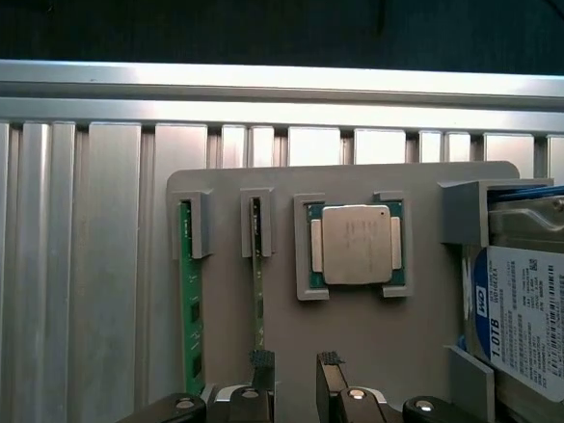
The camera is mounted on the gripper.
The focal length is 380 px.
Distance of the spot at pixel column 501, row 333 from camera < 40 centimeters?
yep
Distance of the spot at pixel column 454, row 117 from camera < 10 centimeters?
nope
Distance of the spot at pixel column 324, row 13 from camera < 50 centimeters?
nope
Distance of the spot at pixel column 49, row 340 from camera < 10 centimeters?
nope
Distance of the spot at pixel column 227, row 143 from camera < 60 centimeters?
yep
